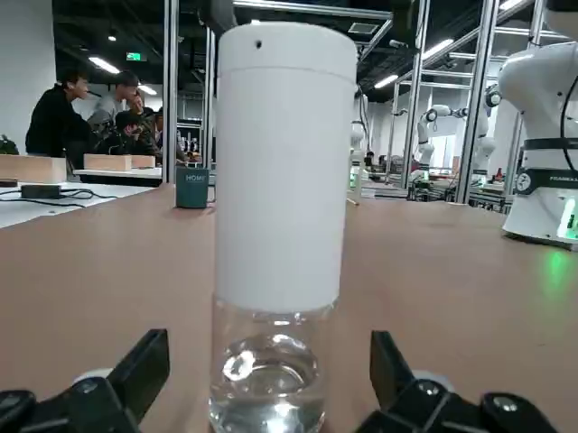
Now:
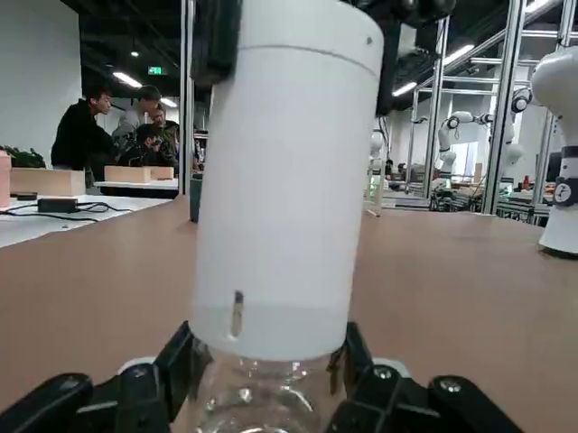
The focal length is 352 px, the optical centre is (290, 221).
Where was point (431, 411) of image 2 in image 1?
on the gripper
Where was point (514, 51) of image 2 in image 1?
[487, 48]
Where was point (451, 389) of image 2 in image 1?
on the gripper
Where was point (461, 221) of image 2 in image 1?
[435, 210]
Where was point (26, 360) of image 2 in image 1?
[41, 322]
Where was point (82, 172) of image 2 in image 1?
[63, 159]
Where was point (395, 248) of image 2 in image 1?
[371, 233]
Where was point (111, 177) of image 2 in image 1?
[91, 165]
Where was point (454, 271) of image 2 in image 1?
[424, 252]
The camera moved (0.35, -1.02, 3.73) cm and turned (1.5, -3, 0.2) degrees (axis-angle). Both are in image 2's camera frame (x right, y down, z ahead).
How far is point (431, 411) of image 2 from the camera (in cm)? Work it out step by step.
Match in image 1: it moves with the camera, so can't triangulate
Estimated depth ≈ 9.4 cm
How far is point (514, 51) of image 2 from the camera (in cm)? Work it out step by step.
Match in image 1: (487, 48)
Lens distortion: small
Without the rotation = (487, 48) rotated by (-1.5, 3, -0.2) degrees = (509, 53)
Parallax in x = 509 - 514 = -5 px, too small to triangulate
Estimated depth ≈ 129.1 cm
